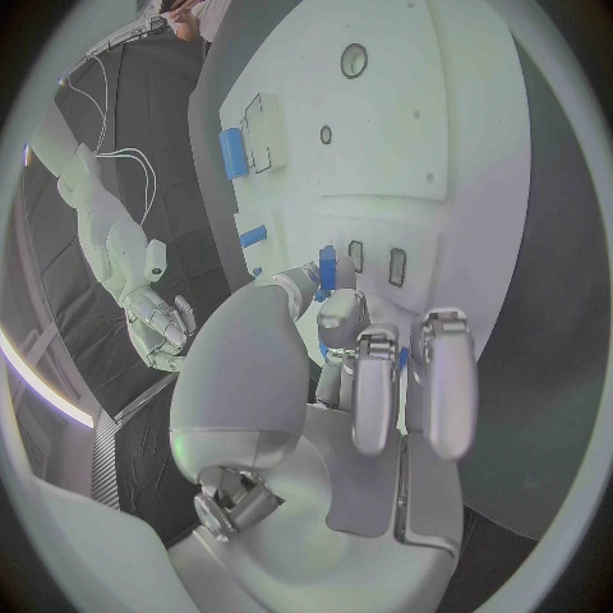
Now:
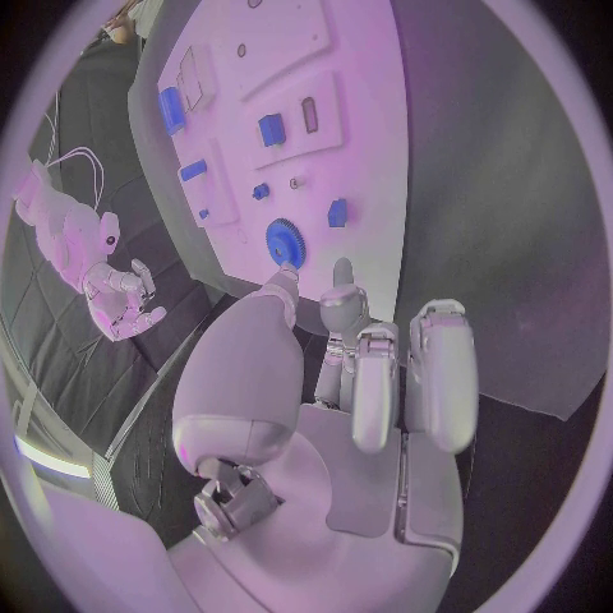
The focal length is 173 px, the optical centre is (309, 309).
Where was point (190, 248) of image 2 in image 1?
[236, 275]
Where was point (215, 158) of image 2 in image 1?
[276, 231]
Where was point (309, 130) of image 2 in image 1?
[391, 281]
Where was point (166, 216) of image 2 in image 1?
[216, 235]
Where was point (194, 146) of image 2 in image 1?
[256, 202]
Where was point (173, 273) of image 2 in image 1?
[213, 277]
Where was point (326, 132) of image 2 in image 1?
[409, 294]
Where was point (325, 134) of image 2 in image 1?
[407, 296]
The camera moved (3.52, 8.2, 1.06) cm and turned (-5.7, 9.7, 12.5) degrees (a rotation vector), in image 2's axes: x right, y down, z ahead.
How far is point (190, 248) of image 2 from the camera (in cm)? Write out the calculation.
Same point in image 1: (236, 275)
Lens distortion: too large to triangulate
Depth: about 46.8 cm
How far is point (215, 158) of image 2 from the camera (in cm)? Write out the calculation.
Same point in image 1: (276, 231)
Lens distortion: too large to triangulate
Depth: about 18.5 cm
